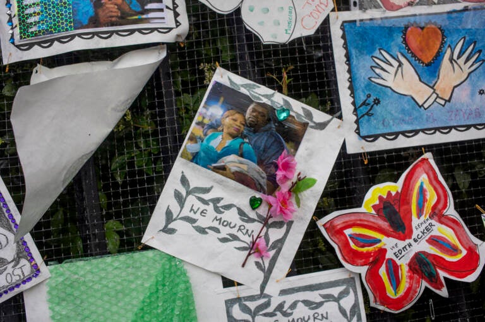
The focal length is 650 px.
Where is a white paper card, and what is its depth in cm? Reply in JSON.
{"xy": [223, 202], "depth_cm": 95.6}
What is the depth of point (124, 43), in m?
0.940
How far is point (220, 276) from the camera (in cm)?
95.8
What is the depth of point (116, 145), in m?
0.963
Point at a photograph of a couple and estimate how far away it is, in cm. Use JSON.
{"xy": [240, 137], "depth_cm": 94.8}
